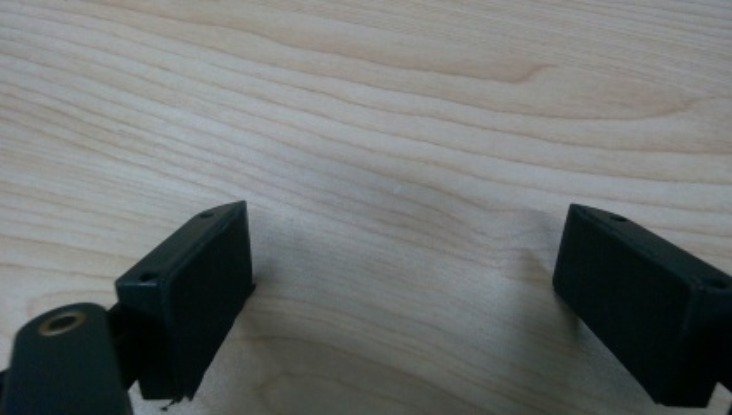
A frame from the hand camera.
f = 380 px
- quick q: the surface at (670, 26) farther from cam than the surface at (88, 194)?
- Yes.
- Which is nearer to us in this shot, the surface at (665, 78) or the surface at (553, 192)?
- The surface at (553, 192).
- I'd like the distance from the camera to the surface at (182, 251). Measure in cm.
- Around 6.6 cm.
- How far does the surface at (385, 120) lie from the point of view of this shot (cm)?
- Around 12.7 cm.
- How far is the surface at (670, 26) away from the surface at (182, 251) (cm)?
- Around 19.2 cm.
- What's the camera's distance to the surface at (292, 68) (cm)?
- Around 13.9 cm.
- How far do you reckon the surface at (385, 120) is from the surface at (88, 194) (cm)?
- Around 9.6 cm.
